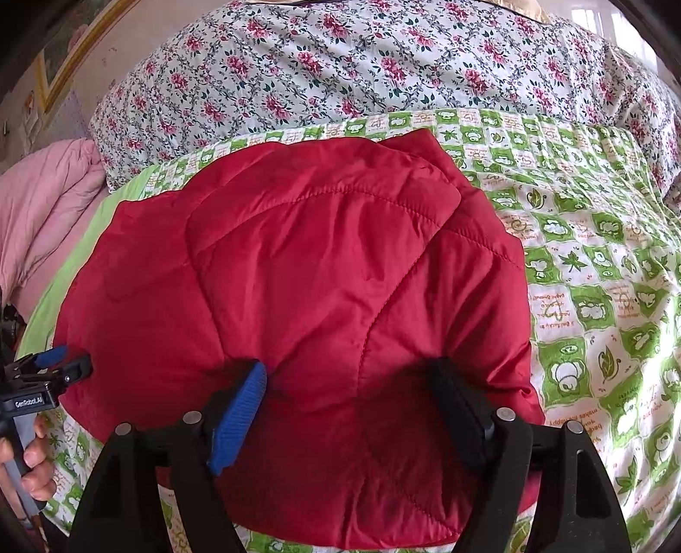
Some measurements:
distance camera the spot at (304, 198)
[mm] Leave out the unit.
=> 148
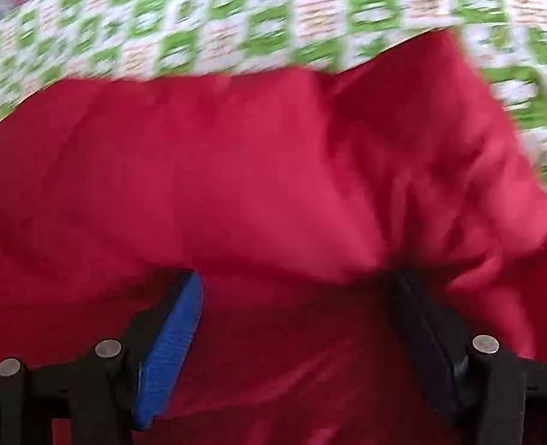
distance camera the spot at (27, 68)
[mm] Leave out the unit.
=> 332
